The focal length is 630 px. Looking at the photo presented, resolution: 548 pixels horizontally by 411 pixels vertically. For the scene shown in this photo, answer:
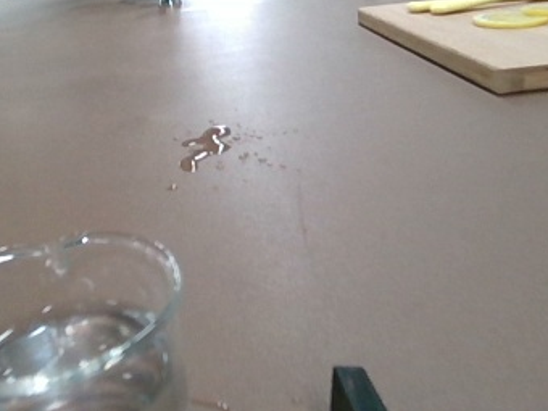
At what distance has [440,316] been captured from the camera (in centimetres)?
19.8

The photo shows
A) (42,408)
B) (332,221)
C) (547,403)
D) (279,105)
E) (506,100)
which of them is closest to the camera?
(42,408)

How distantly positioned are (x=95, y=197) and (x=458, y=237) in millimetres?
164

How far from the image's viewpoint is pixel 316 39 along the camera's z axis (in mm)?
624

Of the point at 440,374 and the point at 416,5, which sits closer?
the point at 440,374

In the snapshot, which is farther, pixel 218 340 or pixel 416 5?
pixel 416 5

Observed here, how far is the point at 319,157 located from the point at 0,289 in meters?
0.178

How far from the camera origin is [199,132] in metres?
0.377

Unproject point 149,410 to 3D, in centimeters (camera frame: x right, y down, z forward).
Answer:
(-2.8, 4.6, 14.2)

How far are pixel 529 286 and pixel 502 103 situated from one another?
0.673 ft

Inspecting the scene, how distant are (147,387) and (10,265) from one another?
9.8 centimetres

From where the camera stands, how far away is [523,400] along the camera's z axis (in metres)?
0.166

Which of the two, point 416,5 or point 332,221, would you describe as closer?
point 332,221

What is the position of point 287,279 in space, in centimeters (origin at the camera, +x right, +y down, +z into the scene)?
(0.4, 2.5, 22.1)

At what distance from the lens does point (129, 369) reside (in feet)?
0.474

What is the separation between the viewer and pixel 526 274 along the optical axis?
217 mm

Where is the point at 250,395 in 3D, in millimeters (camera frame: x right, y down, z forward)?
(-7, 50, 170)

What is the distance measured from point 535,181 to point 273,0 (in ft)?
2.431

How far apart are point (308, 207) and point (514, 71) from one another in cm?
20.3

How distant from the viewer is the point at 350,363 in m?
0.180

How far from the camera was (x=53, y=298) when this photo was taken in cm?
19.8

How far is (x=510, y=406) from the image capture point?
163 millimetres

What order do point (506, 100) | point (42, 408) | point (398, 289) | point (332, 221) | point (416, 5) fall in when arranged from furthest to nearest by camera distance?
point (416, 5) → point (506, 100) → point (332, 221) → point (398, 289) → point (42, 408)
